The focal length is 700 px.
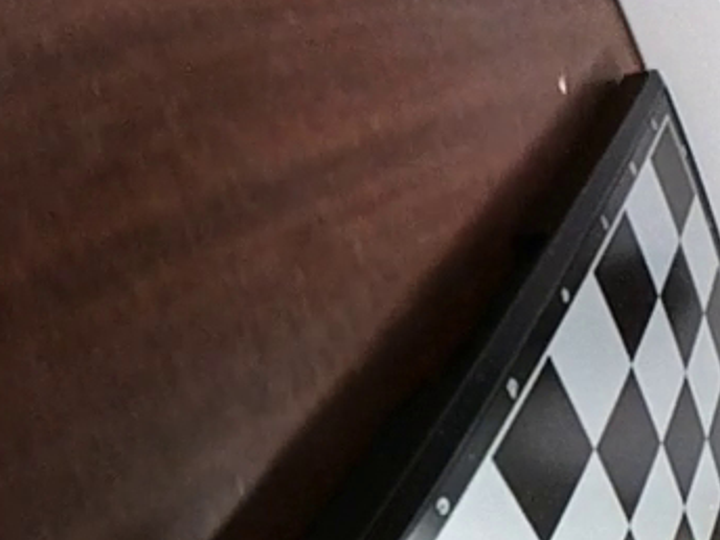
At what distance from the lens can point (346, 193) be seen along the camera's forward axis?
0.464ft

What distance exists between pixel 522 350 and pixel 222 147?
0.242 feet

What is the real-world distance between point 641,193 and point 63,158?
0.17 m

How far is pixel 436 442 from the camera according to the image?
0.13 m

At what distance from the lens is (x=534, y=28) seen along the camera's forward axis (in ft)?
0.68

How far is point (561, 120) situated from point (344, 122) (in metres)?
0.09

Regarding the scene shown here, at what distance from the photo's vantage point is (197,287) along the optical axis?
0.12 meters

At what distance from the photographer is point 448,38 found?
6.86 inches

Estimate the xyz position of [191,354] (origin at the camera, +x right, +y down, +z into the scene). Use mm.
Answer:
(-27, 13, 112)

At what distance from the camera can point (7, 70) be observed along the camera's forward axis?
96 mm

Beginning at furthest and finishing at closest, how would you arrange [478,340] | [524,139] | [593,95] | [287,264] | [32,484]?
[593,95], [524,139], [478,340], [287,264], [32,484]

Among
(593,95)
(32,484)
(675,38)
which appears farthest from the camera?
(675,38)

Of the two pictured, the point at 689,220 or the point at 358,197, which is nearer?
the point at 358,197

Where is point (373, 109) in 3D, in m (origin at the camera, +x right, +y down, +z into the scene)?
(0.003, -0.035, 0.150)

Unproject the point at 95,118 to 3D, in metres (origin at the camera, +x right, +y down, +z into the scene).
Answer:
(-0.042, -0.025, 0.106)

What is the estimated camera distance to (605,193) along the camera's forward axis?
186 millimetres

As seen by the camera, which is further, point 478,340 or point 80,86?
point 478,340

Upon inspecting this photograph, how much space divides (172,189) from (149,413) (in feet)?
0.12

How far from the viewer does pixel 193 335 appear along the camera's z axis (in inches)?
4.44

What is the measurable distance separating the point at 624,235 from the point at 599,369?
0.04 m

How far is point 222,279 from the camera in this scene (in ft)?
0.39

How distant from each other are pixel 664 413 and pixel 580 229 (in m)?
0.07
